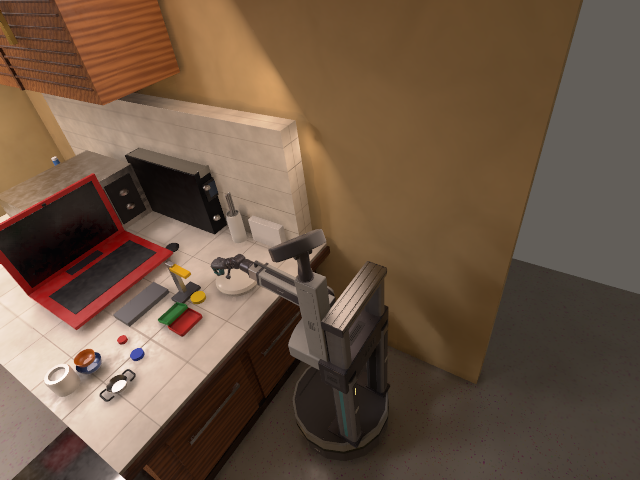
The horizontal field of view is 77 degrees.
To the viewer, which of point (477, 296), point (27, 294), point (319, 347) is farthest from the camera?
point (27, 294)

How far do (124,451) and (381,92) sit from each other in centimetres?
197.9

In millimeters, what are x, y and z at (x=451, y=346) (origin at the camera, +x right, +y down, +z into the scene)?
(884, 716, 2684)

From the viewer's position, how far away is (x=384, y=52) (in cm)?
174.8

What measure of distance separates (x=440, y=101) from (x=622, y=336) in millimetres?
2469

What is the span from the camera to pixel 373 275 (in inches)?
73.70

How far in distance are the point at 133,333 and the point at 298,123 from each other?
1.506m

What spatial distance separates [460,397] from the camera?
2.721 m

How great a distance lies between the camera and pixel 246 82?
90.21 inches

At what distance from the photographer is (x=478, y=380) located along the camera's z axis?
9.189 feet

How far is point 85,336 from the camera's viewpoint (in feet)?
7.438

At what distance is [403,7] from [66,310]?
2395 mm

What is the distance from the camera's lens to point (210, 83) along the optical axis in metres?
2.458

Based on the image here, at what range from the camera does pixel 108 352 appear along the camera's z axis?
2163mm

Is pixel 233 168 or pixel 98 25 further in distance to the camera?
pixel 233 168

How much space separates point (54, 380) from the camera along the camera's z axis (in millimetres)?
1953

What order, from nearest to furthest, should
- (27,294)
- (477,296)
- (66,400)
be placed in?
1. (66,400)
2. (477,296)
3. (27,294)

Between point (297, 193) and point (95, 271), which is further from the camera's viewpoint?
point (95, 271)

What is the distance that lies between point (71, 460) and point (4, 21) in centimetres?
268.6

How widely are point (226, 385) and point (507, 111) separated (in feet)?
6.618

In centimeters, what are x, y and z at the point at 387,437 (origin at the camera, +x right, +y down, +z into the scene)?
(43.5, 127.2, 257.0)

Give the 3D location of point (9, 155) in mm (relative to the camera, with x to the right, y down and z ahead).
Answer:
(-3108, -846, 3994)

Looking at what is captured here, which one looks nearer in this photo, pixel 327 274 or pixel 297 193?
pixel 297 193
